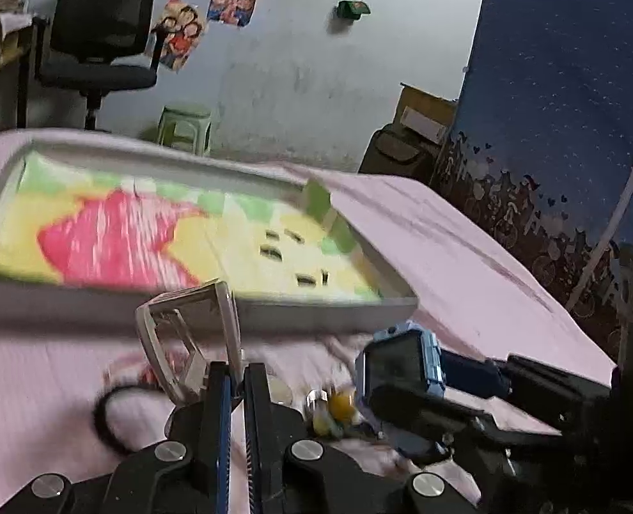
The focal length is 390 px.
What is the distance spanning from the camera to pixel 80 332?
198 millimetres

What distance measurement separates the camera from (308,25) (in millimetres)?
2114

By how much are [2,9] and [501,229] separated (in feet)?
6.751

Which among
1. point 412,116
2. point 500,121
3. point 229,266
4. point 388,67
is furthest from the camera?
point 388,67

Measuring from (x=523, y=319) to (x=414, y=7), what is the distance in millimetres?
2728

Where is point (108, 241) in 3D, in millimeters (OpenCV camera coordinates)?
(-164, -13, 283)

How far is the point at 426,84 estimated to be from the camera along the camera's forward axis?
2.830 m

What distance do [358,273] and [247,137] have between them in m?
2.131

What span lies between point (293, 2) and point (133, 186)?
2.150 m

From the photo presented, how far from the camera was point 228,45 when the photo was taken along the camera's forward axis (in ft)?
6.408

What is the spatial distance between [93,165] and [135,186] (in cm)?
5.5

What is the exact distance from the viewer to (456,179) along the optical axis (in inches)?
57.68

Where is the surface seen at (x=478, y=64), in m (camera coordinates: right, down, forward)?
(0.663, -0.735, 1.312)

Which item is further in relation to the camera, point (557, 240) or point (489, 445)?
point (557, 240)

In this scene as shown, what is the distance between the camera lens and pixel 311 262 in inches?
15.53

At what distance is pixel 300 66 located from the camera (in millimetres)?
2251

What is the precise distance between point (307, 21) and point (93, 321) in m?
2.407

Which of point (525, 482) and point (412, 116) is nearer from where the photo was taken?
point (525, 482)

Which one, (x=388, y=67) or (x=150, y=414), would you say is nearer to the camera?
(x=150, y=414)

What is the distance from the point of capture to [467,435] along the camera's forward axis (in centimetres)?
14.2

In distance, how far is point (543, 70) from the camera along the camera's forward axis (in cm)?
108.3

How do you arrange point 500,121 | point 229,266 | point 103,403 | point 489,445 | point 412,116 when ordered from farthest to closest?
point 412,116, point 500,121, point 229,266, point 103,403, point 489,445

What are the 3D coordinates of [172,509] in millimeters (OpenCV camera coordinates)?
(-25, 48, 60)
